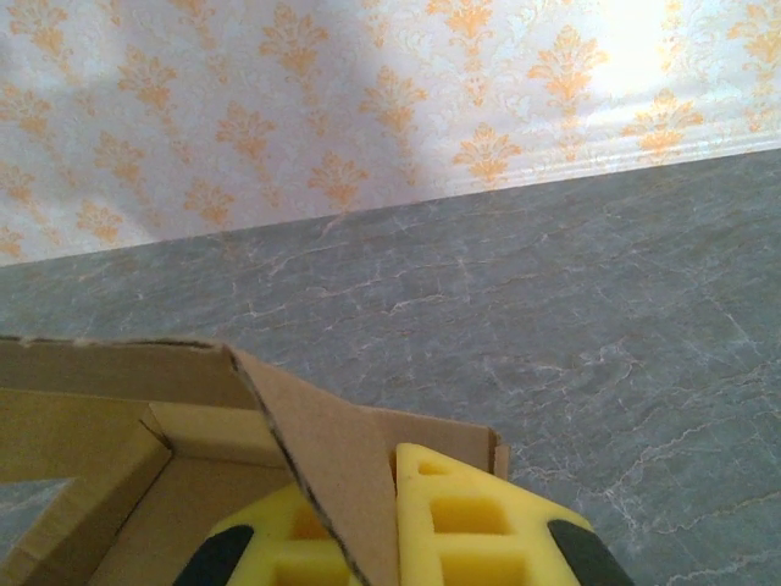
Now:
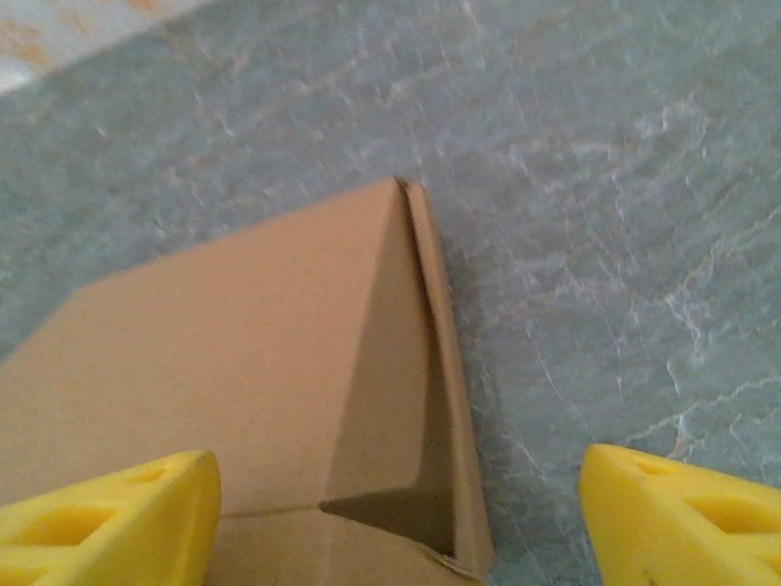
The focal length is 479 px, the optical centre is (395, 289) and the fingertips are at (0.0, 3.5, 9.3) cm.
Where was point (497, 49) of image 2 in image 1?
[480, 291]
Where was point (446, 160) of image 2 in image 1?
[431, 360]
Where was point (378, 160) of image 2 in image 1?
[376, 353]
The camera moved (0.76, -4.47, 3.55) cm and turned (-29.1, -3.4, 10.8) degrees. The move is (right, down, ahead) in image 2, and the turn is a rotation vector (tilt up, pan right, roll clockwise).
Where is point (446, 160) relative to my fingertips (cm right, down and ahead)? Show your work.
Same point in image 1: (431, 360)
Lens distortion: small
Without the rotation = (431, 360) rotated by (29.1, 3.4, -10.8) degrees = (452, 98)
Parallax in y = 98 - 160 = -62 px
Pixels from centre = 98 - 289 = -191 px
Depth = (focal length * move down - pixels from centre * move ahead) / parallax = (479 * (-4.47) - (-191) * 3.55) / (-62) = (-2141.13 - (-678.05)) / (-62) = -1463.08 / (-62) = 23.6 cm
Right of the camera = (x - centre x) * depth / focal length = (446 - 395) * 23.6 / 479 = 2.5 cm
Down from the camera = (y - centre y) * depth / focal length = (160 - 289) * 23.6 / 479 = -6.4 cm
From the fingertips = (right, down, depth) - fingertips = (2.5, -6.4, 23.6) - (0.0, 3.5, 9.3) = (2.5, -9.9, 14.3) cm
Would the fingertips close on that exact spot? no
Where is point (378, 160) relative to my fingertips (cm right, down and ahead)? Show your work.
Same point in image 1: (376, 353)
Lens distortion: small
Without the rotation = (376, 353) rotated by (29.1, 3.4, -10.8) degrees = (393, 102)
Parallax in y = 102 - 160 = -58 px
Pixels from centre = 102 - 289 = -187 px
Depth = (focal length * move down - pixels from centre * move ahead) / parallax = (479 * (-4.47) - (-187) * 3.55) / (-58) = (-2141.13 - (-663.85)) / (-58) = -1477.28 / (-58) = 25.5 cm
Right of the camera = (x - centre x) * depth / focal length = (378 - 395) * 25.5 / 479 = -0.9 cm
Down from the camera = (y - centre y) * depth / focal length = (160 - 289) * 25.5 / 479 = -6.9 cm
From the fingertips = (right, down, depth) - fingertips = (-0.9, -6.9, 25.5) - (0.0, 3.5, 9.3) = (-0.9, -10.4, 16.2) cm
Would the fingertips close on that exact spot? no
